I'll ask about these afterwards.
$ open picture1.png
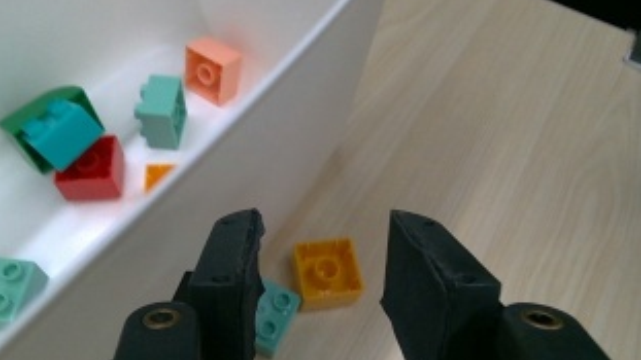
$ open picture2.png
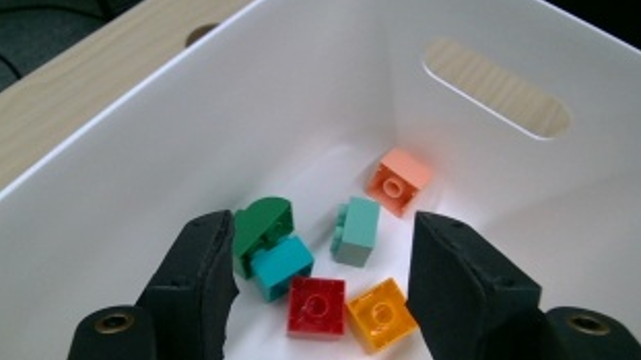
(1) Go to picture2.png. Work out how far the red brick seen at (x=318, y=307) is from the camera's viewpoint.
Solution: 25.4 centimetres
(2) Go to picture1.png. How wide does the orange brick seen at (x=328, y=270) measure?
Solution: 3.5 centimetres
